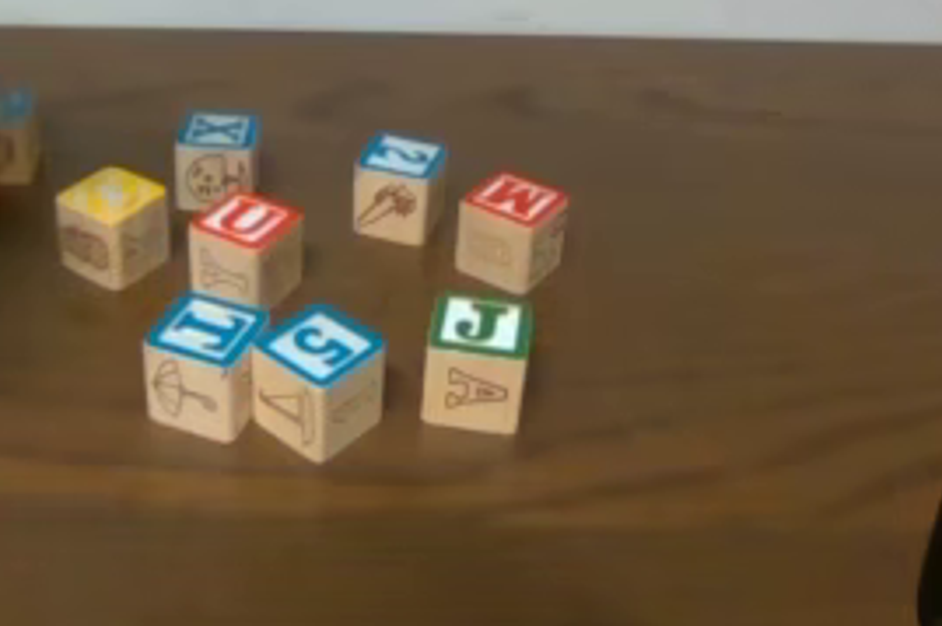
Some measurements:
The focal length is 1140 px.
Which edge should a side-to-side scan start from, right or left, if the yellow-topped cube @ <110, 211> is meant to come ahead of the green block @ <485, 326>?
=> left
After releasing the yellow-topped cube @ <110, 211>, which way in the camera image should the wrist move to get to the green block @ <485, 326>, left or right?
=> right
Suppose you tipped the photo onto its side so its top edge faced right. Which of the green block @ <485, 326> or the yellow-topped cube @ <110, 211> would sit nearer the right edge?
=> the yellow-topped cube
In standard image coordinates, where y grows downward, which of the green block @ <485, 326> or the yellow-topped cube @ <110, 211> has the larger y value?
=> the green block
